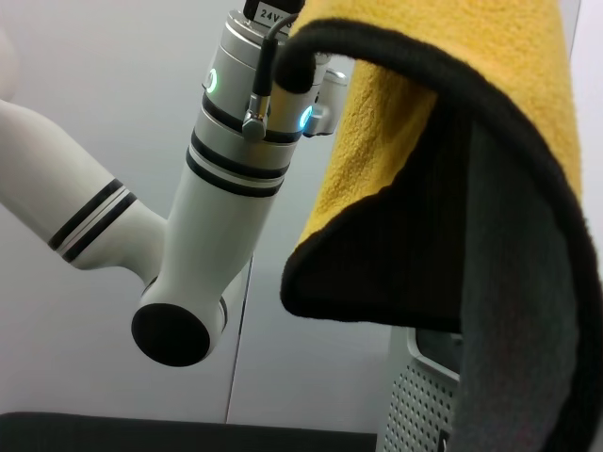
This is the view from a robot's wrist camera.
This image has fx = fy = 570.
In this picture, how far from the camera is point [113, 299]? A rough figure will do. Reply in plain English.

The camera sees point [113, 299] at a depth of 71 cm.

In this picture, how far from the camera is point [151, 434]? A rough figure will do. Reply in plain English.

The camera sees point [151, 434] at a depth of 67 cm.

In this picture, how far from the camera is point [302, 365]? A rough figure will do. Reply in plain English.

The camera sees point [302, 365] at a depth of 78 cm.

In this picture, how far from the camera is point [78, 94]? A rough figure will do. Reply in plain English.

The camera sees point [78, 94] at a depth of 68 cm.

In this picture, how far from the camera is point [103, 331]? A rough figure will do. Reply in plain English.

The camera sees point [103, 331] at a depth of 70 cm.

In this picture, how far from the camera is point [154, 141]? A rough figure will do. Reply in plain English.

The camera sees point [154, 141] at a depth of 70 cm.

